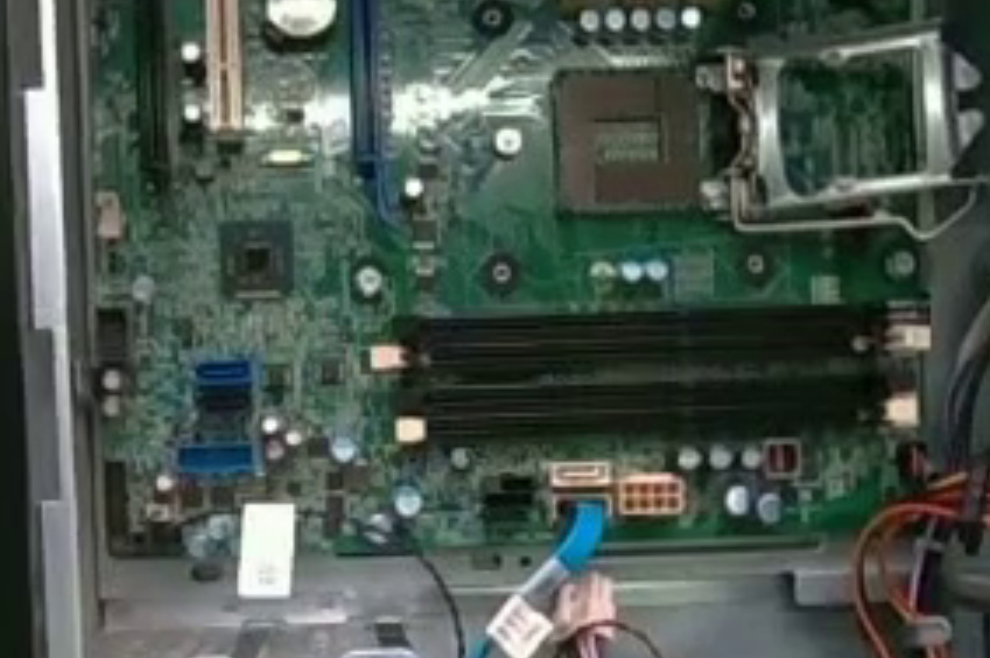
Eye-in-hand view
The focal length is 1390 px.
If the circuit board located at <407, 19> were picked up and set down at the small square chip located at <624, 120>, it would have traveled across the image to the right.
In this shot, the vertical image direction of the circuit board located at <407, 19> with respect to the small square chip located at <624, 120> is up.
